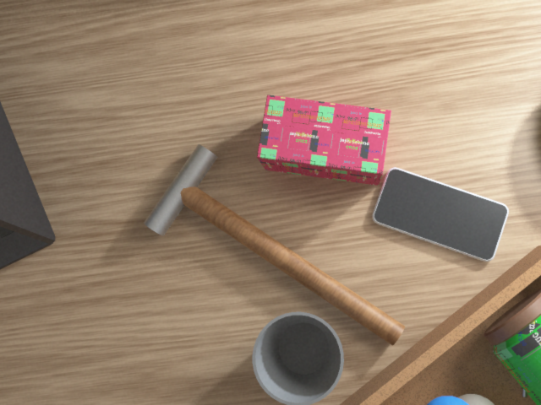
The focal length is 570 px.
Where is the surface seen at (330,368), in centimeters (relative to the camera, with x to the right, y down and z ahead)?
(6.2, 17.1, 58.0)

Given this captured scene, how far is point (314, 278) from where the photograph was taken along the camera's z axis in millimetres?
614

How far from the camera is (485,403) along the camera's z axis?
1.822ft

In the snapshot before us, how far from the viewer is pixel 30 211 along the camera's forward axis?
63.3cm

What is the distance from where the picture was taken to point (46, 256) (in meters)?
0.68

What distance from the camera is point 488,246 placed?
61.2cm

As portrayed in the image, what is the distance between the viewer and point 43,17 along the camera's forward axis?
72.8cm

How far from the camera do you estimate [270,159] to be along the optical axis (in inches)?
23.55

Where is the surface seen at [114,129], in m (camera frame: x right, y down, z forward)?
(-0.187, -0.088, 0.695)

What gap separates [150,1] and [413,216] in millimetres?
417

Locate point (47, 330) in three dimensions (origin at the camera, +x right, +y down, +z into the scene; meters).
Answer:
(-0.256, 0.148, 0.670)

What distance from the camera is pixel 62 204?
69.0 centimetres

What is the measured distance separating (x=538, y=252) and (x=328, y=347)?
24.6 cm

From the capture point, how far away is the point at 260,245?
0.63m
